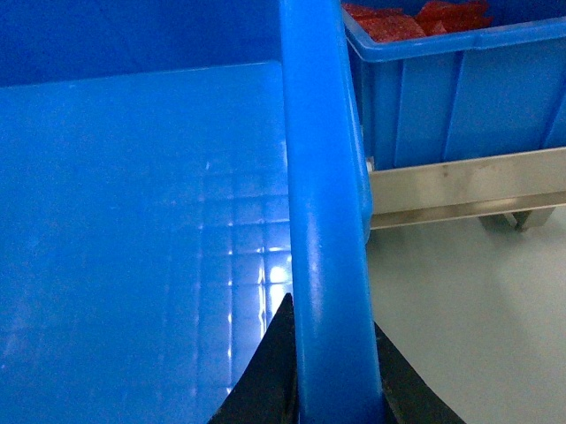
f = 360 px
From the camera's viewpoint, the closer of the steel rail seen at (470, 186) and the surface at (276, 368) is the surface at (276, 368).
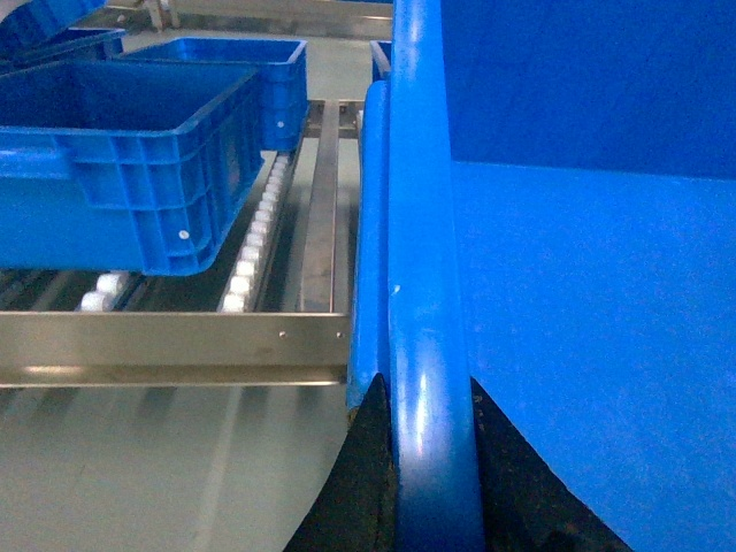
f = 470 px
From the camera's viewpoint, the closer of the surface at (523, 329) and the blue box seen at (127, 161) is the surface at (523, 329).
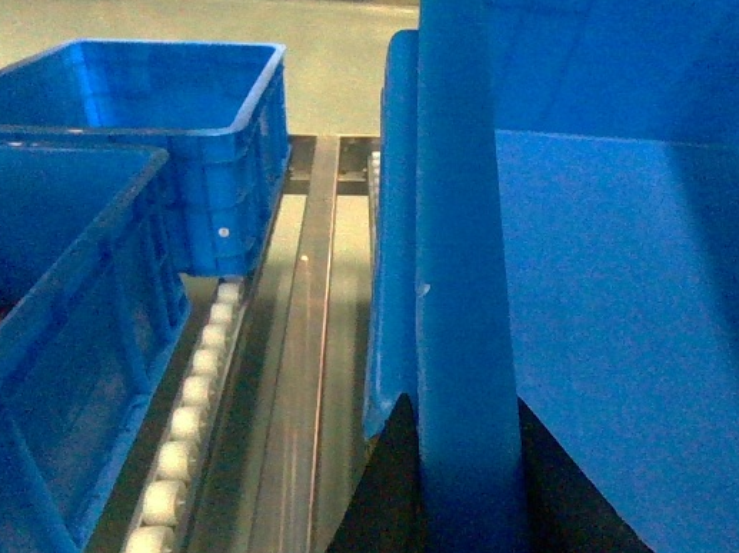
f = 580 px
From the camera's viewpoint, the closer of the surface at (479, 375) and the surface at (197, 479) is the surface at (479, 375).
